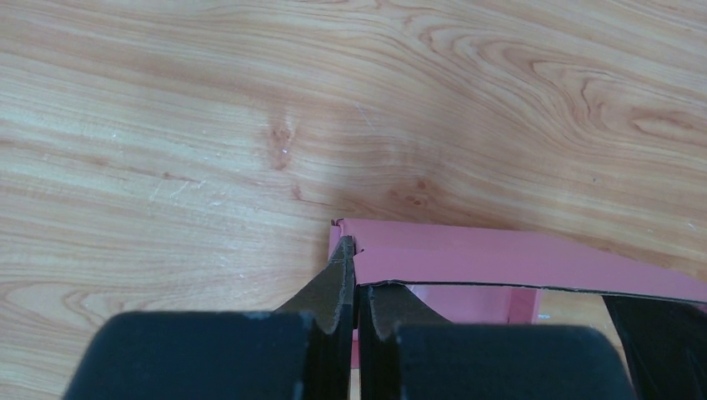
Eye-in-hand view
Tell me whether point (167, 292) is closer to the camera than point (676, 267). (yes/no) yes
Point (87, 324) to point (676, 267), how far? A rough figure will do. 391 millimeters
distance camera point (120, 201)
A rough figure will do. 208 millimeters
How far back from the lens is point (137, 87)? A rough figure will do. 206 millimeters
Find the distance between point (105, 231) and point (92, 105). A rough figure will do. 73 millimeters
